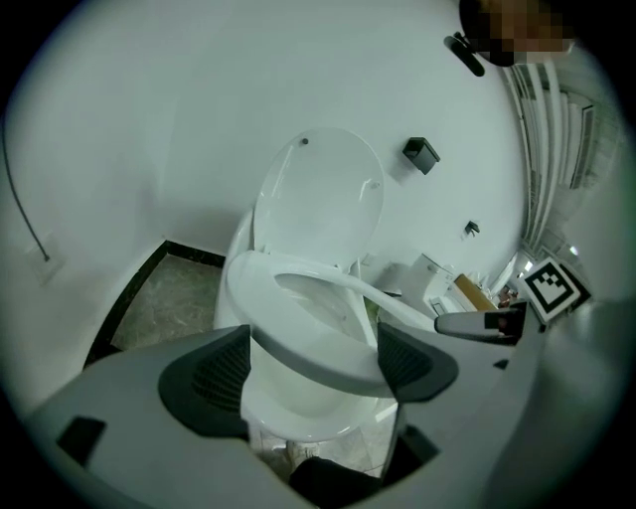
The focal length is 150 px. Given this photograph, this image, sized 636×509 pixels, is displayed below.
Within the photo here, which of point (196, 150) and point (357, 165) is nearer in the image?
point (357, 165)

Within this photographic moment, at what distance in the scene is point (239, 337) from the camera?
0.066 meters

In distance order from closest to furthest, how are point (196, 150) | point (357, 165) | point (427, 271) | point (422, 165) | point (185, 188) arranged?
point (357, 165) → point (196, 150) → point (185, 188) → point (422, 165) → point (427, 271)

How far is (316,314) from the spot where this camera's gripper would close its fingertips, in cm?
38.6

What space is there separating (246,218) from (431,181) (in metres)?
1.051

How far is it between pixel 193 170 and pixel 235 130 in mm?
253

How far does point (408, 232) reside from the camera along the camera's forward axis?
953 millimetres

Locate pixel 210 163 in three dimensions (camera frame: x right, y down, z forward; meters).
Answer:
(-0.456, -0.384, 0.506)

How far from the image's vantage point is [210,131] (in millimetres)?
432

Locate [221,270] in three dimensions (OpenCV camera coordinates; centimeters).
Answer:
(-55.1, 10.6, 77.8)

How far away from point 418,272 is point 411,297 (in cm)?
17.2

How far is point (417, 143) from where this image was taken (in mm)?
551

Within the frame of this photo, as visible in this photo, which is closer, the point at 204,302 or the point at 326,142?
the point at 326,142

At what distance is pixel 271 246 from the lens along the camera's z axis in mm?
402

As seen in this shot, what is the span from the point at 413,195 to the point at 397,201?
0.433ft

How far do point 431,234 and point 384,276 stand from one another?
0.524 m

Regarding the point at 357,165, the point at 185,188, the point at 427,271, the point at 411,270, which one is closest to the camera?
the point at 357,165

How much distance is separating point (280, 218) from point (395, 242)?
0.879 meters

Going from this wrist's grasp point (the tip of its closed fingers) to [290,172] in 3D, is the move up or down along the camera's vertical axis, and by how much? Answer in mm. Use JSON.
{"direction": "up", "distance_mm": 254}

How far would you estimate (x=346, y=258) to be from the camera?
491mm

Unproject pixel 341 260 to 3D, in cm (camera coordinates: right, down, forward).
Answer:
(8.2, 2.7, 49.0)

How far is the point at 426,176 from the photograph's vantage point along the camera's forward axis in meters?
0.728

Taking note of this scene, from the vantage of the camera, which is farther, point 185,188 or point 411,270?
point 411,270

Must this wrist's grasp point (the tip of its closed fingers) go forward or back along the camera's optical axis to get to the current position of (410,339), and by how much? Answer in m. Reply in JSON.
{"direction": "back", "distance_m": 0.052}

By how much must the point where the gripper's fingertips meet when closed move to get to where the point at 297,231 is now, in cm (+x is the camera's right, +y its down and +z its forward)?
(-6.1, -11.4, 30.5)

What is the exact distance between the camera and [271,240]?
0.396m

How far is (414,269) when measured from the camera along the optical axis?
905mm
